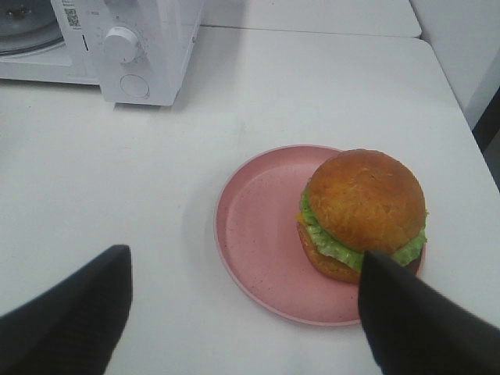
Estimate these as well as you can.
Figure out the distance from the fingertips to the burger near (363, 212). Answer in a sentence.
Measured from the fingertips, the burger near (363, 212) is 218 mm away.
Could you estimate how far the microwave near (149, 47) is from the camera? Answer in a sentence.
From the lens, the microwave near (149, 47) is about 446 mm away.
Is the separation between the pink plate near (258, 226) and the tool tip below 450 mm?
yes
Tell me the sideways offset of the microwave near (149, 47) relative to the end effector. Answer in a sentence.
To be in line with the microwave near (149, 47), the fingertips should slide 107 mm to the left.
